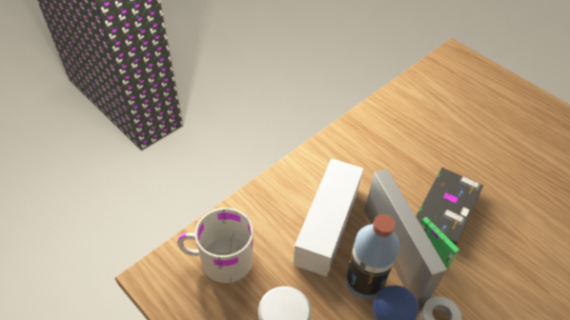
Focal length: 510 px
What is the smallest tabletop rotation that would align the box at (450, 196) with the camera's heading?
29°
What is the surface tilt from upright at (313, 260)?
0°
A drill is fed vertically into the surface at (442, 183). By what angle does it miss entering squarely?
0°
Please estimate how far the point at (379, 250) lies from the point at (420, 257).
7.7 centimeters
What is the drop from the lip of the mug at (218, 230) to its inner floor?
8.6 centimeters
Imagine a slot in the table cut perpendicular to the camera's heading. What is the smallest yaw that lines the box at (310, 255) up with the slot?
69°
